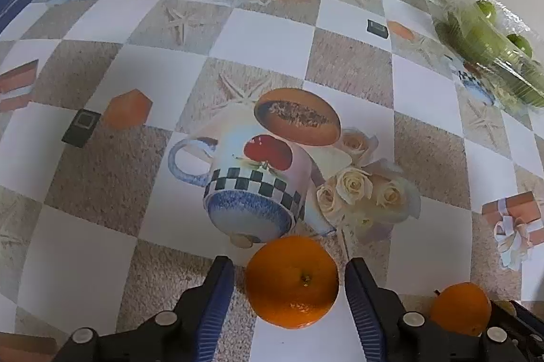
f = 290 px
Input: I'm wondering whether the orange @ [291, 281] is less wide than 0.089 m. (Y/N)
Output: Y
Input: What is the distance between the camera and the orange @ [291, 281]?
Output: approximately 10.5 cm
